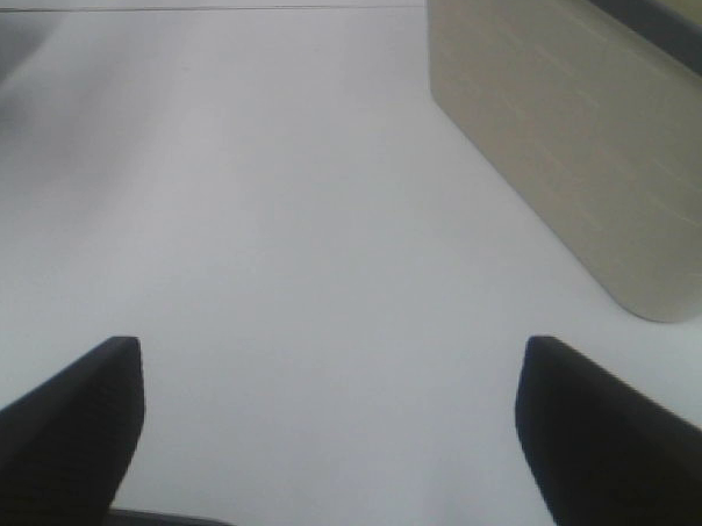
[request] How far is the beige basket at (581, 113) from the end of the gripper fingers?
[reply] ~29.4 centimeters
